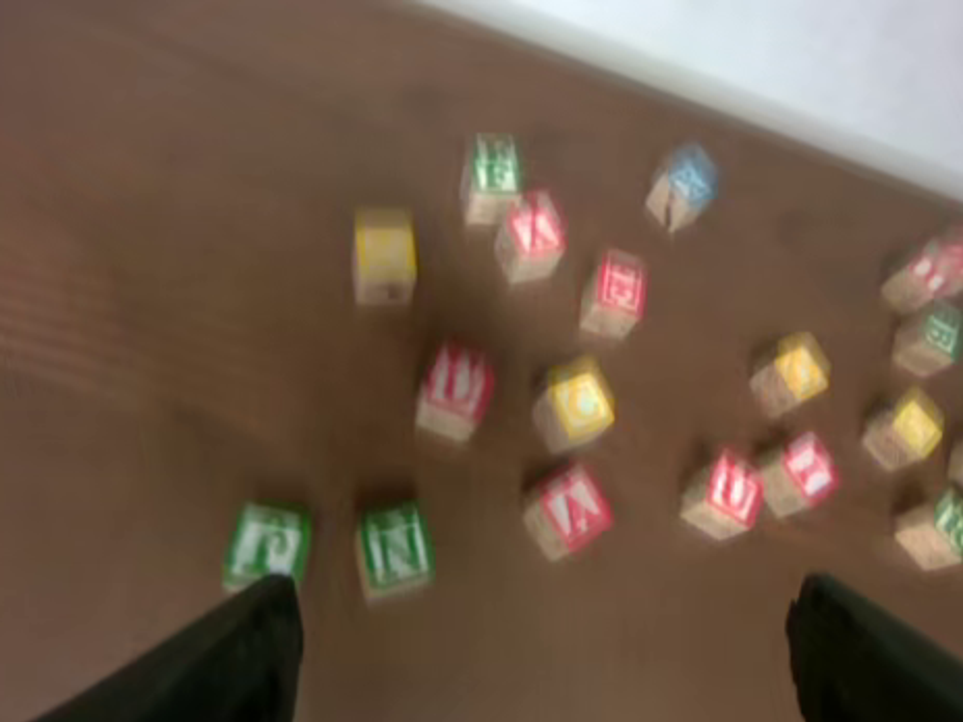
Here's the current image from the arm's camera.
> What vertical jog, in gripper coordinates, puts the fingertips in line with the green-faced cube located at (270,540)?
Move 4.6 inches down.
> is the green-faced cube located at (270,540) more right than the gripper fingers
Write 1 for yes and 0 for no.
0
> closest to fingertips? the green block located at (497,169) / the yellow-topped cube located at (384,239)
The yellow-topped cube is the closer one.
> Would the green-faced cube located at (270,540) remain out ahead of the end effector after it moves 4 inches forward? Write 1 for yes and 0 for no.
1
